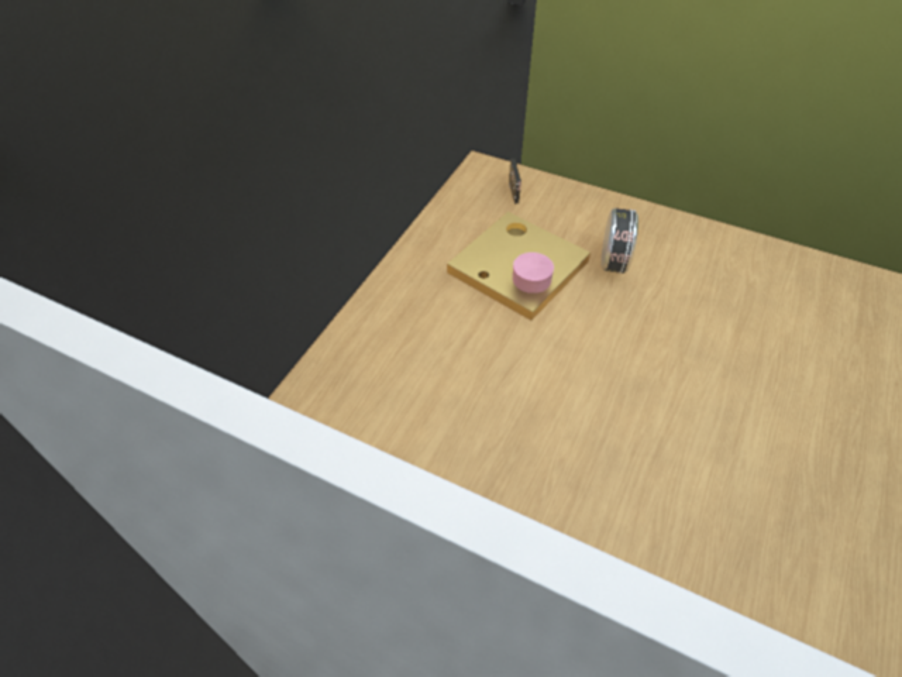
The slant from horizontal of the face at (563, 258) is 0 degrees.
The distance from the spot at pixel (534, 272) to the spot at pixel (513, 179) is 0.211 meters.
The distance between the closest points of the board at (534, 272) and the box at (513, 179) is 0.041 meters.
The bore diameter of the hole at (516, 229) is 0.030 meters.
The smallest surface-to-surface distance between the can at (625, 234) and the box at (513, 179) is 0.145 meters.
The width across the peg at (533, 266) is 0.053 meters.
